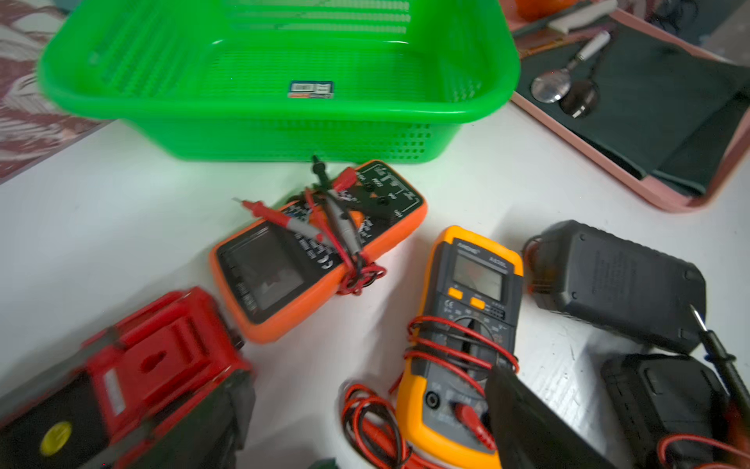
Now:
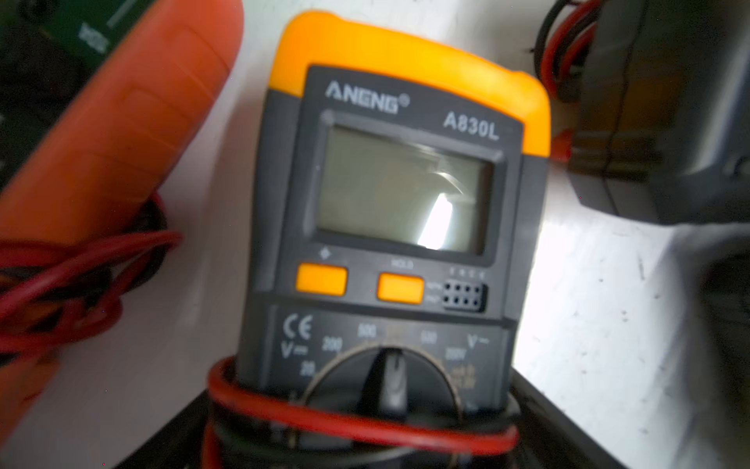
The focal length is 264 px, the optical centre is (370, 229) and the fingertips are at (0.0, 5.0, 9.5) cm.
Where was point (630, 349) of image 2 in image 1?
[570, 395]
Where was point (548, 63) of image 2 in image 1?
[527, 257]
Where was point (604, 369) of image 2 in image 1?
[557, 401]
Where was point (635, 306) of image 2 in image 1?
[571, 372]
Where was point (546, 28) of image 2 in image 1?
[526, 245]
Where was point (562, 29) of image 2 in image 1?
[530, 248]
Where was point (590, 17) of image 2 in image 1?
[539, 247]
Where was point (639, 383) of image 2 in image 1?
[577, 416]
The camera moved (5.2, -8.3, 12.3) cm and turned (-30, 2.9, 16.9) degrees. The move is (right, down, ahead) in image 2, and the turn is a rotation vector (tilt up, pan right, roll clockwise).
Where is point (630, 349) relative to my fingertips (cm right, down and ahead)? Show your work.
Match in image 1: (570, 395)
Lens distortion: small
With the camera's turn undone = (570, 395) rotated by (30, -2.9, -16.9) degrees = (545, 187)
Disparity in y = 187 - 349 = -162 px
Pixels from centre = 187 - 229 = -42 px
Depth = (focal length * move down - pixels from centre * move ahead) / disparity = (264 * (-8.3) - (-42) * 12.3) / (-162) = (-2191.2 - (-516.6)) / (-162) = -1674.6 / (-162) = 10.3 cm
Right of the camera: about 10.2 cm
Down from the camera: about 4.4 cm
Offset = (right, down, depth) - fingertips = (10.2, 4.4, 10.3) - (0.0, 5.0, 9.5) = (10.2, -0.6, 0.8) cm
Between the fingers? no
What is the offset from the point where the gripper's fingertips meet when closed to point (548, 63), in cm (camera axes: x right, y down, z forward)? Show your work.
Match in image 1: (527, 257)
Lens distortion: small
With the camera's turn undone = (527, 257) rotated by (30, -2.9, -16.9) degrees = (509, 62)
Disparity in x = 509 - 548 = -39 px
Pixels from centre = 509 - 370 = 139 px
Depth = (focal length * move right - pixels from centre * move ahead) / disparity = (264 * 5.2 - 139 * 12.3) / (-39) = (1372.8 - 1709.7) / (-39) = -336.9 / (-39) = 8.6 cm
Right of the camera: about 5.8 cm
Down from the camera: about -5.0 cm
Offset = (right, down, depth) - fingertips = (5.8, -5.0, 8.6) - (0.0, 5.0, 9.5) = (5.8, -10.0, -0.9) cm
Between the fingers? no
